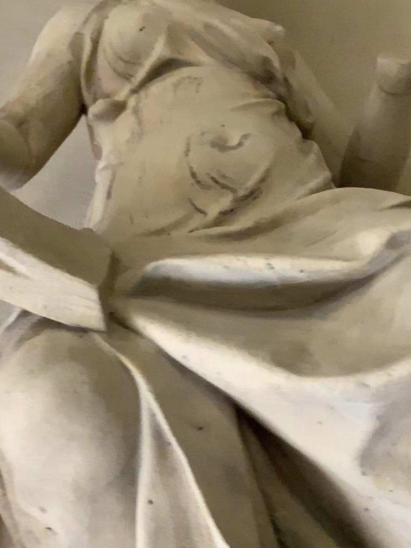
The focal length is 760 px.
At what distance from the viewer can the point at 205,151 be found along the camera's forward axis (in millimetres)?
1807

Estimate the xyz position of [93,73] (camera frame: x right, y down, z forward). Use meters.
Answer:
(-0.31, -0.56, 2.14)

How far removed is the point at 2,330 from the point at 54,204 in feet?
4.68

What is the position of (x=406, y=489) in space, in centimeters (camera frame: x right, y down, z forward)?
(28, 30, 104)

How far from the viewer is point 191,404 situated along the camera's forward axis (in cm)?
109

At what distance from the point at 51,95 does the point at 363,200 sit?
3.23 feet

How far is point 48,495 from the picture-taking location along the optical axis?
1028 millimetres

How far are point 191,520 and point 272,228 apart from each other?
0.64 meters

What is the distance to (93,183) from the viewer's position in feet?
8.09

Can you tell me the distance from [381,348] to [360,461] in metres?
0.16

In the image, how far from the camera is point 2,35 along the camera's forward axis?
285 cm

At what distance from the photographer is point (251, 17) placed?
2321 mm

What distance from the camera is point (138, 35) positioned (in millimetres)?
2029

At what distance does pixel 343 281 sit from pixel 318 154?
827 mm

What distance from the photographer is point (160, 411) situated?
1.06m

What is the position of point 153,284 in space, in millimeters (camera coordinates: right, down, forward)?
(-90, 19, 1296)

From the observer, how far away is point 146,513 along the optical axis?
103cm
